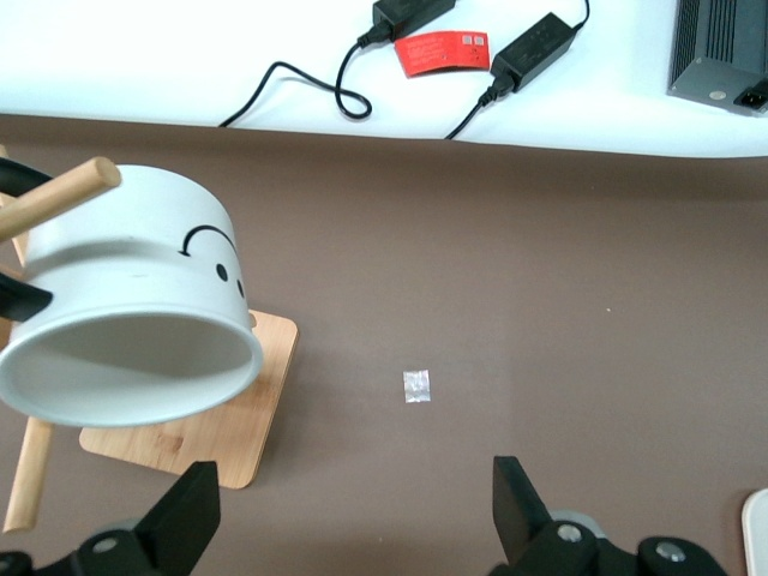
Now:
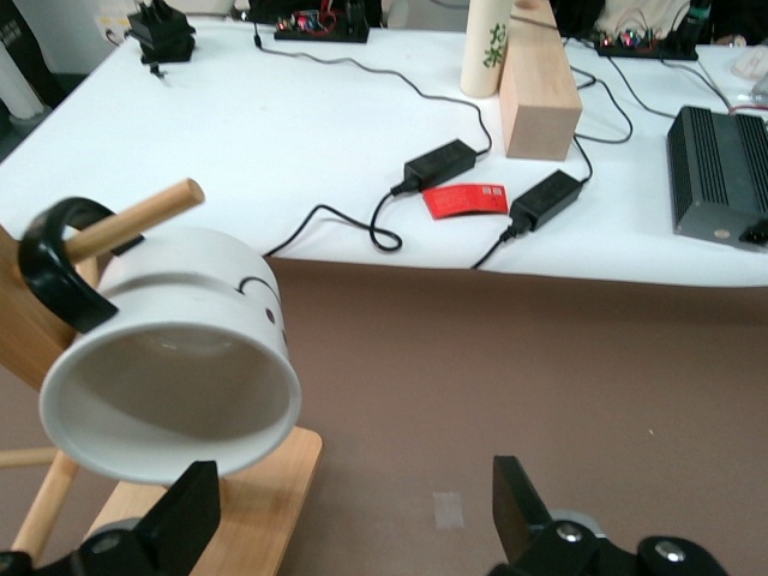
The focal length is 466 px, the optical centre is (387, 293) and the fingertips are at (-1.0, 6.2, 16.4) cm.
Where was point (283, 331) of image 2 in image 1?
[238, 281]
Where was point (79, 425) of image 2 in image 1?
[43, 390]
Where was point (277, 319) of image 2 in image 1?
[231, 271]
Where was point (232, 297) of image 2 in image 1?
[176, 263]
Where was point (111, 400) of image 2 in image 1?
[73, 353]
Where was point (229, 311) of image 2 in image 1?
[175, 285]
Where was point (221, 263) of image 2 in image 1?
[160, 218]
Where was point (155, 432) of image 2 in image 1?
[125, 376]
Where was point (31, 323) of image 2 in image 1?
out of view
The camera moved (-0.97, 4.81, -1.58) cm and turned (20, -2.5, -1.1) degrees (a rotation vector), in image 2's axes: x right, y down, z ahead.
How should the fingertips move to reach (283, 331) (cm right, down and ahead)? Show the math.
Match in image 1: (238, 281)
Lens distortion: small
With the camera's turn undone = (238, 281) rotated by (-20, 2.5, 1.1) degrees = (252, 445)
Parallax in y = 445 - 331 = 114 px
Pixels from centre = 445 - 293 = 152 px
Depth = (focal length × move down - pixels from centre × move ahead) / parallax = (466 × 4.81 - 152 × (-1.58)) / 114 = (2241.46 - (-240.16)) / 114 = 2481.62 / 114 = 21.8 cm
Right of the camera = (x - centre x) × depth / focal length = (283 - 387) × 21.8 / 466 = -4.9 cm
Down from the camera = (y - centre y) × depth / focal length = (331 - 293) × 21.8 / 466 = 1.8 cm
Offset = (right, down, depth) - fingertips = (-4.9, 1.8, 21.8) - (-1.0, 6.2, 16.4) = (-3.9, -4.4, 5.4) cm
If I closed now, would that point be between the fingertips? no
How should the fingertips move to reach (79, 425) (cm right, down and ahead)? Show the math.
Match in image 1: (43, 390)
Lens distortion: small
With the camera's turn undone = (43, 390) rotated by (-20, 2.5, 1.1) degrees = (23, 567)
Parallax in y = 567 - 425 = 142 px
Pixels from centre = 567 - 293 = 274 px
Depth = (focal length × move down - pixels from centre × move ahead) / parallax = (466 × 4.81 - 274 × (-1.58)) / 142 = (2241.46 - (-432.92)) / 142 = 2674.38 / 142 = 18.8 cm
Right of the camera ≈ -12.6 cm
Down from the camera ≈ 5.4 cm
Offset = (right, down, depth) - fingertips = (-12.6, 5.4, 18.8) - (-1.0, 6.2, 16.4) = (-11.6, -0.8, 2.4) cm
If I closed now, would that point be between the fingertips? no
